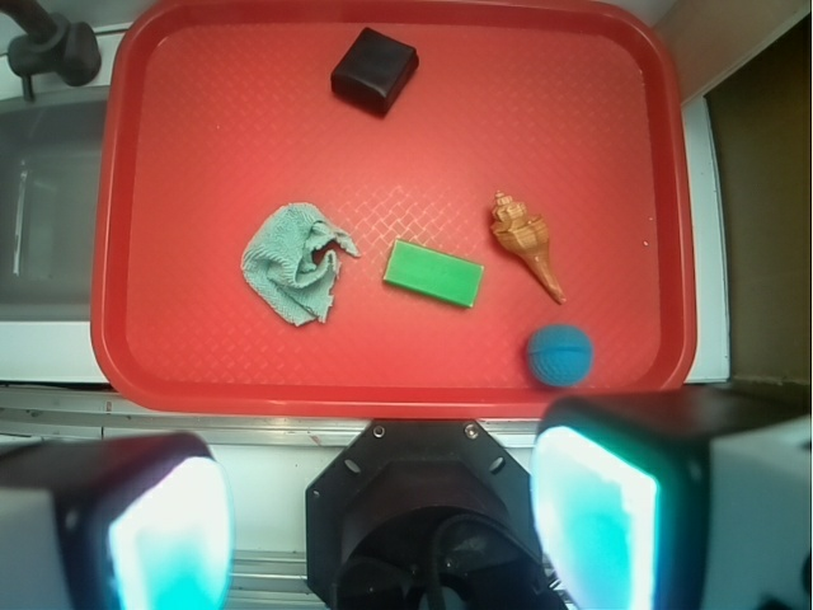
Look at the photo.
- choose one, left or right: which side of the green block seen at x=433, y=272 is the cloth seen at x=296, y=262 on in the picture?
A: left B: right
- A: left
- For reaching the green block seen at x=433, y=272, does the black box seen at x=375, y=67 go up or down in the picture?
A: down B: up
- A: down
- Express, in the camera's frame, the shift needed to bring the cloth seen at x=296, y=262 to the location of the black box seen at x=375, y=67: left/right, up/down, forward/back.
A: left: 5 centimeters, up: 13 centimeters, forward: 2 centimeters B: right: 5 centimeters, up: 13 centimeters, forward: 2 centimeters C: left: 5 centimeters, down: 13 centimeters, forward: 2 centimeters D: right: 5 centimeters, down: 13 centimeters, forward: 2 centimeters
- B: right: 5 centimeters, up: 13 centimeters, forward: 2 centimeters
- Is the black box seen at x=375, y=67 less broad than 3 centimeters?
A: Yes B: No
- B: No
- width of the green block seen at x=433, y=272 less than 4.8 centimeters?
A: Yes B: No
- A: Yes
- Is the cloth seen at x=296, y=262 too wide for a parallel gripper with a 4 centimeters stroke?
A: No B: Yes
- B: Yes
